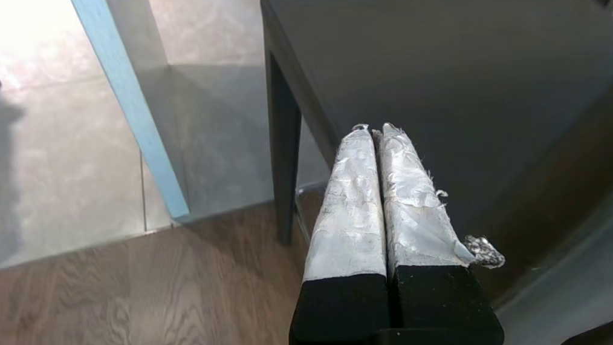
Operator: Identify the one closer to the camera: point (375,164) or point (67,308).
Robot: point (375,164)
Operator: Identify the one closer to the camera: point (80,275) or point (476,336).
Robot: point (476,336)
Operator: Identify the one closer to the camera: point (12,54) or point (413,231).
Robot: point (413,231)
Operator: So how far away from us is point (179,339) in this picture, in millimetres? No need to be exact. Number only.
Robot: 781
